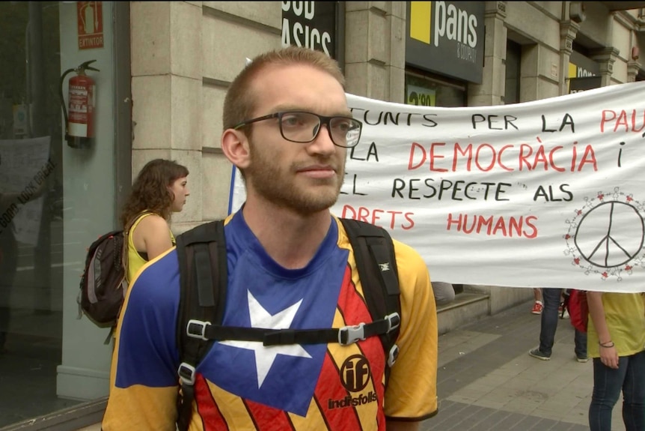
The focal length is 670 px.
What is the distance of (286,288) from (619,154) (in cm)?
288

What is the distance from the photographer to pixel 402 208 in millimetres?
4012

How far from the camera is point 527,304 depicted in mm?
11195

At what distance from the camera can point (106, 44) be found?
5129 mm

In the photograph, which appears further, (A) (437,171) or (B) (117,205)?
(B) (117,205)

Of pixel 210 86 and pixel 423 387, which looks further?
pixel 210 86

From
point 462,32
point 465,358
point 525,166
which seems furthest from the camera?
point 462,32

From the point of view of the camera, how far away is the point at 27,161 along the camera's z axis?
15.8 ft

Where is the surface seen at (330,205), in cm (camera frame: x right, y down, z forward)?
(2, -3, 161)

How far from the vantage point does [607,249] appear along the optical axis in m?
3.71

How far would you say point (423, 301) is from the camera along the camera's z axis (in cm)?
176

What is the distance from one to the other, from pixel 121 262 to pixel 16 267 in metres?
1.32

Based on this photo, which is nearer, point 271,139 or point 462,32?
point 271,139

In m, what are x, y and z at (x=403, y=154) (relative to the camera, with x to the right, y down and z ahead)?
(0.49, -0.37, 4.04)

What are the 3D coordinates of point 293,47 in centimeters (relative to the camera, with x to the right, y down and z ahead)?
(-8, -44, 174)

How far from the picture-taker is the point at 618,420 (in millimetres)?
5281

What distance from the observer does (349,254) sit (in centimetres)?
173

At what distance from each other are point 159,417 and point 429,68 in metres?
7.79

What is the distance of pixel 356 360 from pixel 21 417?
3903 millimetres

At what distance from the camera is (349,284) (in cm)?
167

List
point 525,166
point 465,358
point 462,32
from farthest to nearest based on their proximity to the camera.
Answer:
point 462,32 → point 465,358 → point 525,166

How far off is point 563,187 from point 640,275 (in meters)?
0.64

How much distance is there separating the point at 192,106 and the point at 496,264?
2720mm
